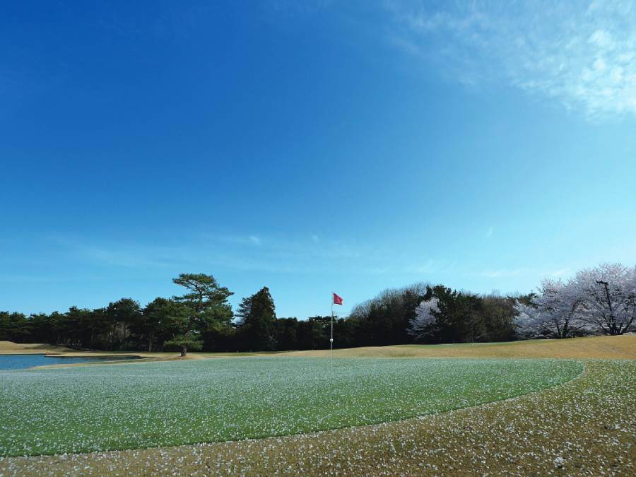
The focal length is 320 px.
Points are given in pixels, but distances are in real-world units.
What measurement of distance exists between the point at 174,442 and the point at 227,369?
59.0 ft

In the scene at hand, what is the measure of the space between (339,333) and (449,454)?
54312mm

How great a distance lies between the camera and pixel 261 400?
11.1 m

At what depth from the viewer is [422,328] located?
5709cm

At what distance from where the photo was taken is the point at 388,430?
24.7 feet

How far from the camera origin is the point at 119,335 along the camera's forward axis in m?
75.3

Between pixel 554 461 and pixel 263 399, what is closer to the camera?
pixel 554 461

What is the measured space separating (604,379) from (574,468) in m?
8.50

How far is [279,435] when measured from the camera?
24.3 ft

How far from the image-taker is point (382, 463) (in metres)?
6.17

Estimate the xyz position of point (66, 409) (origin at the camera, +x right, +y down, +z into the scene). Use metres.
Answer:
(-8.23, 5.60, 10.56)

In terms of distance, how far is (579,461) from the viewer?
5934 millimetres

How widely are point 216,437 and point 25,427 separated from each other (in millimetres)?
5657

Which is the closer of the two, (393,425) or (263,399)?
(393,425)

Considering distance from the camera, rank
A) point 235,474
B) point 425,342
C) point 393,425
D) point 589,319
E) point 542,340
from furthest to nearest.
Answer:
point 425,342 → point 589,319 → point 542,340 → point 393,425 → point 235,474

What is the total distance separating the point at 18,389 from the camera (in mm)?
15297

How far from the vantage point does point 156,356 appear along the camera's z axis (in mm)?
45625

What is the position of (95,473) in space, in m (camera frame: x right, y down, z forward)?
(-4.14, 4.37, 6.01)

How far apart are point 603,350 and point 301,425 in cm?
3041

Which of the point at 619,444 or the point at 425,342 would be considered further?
the point at 425,342

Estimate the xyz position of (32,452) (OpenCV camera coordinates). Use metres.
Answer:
(-6.08, 4.56, 6.86)

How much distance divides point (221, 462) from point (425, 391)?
7.64 m

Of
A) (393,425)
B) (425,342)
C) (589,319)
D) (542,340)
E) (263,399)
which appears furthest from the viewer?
(425,342)
